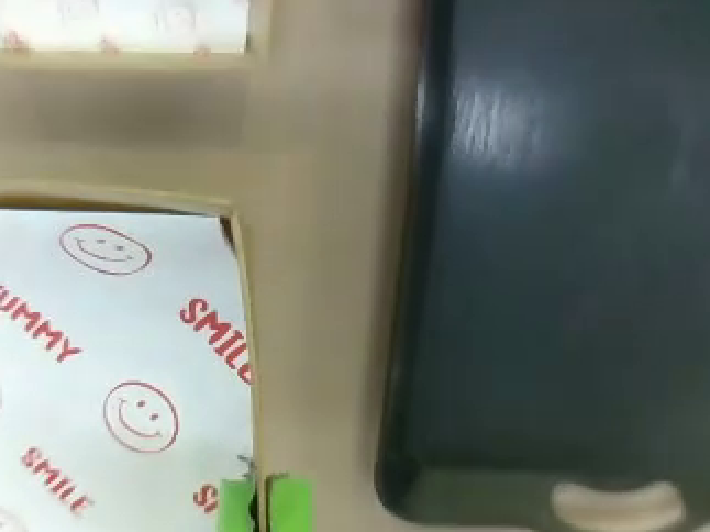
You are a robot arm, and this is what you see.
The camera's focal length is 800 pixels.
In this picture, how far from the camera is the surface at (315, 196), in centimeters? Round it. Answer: 37 centimeters
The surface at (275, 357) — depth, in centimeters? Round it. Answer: 39 centimeters
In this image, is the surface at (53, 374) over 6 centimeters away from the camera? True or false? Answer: true
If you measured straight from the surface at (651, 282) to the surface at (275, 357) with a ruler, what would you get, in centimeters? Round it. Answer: 20 centimeters
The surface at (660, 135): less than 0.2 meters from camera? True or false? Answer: false
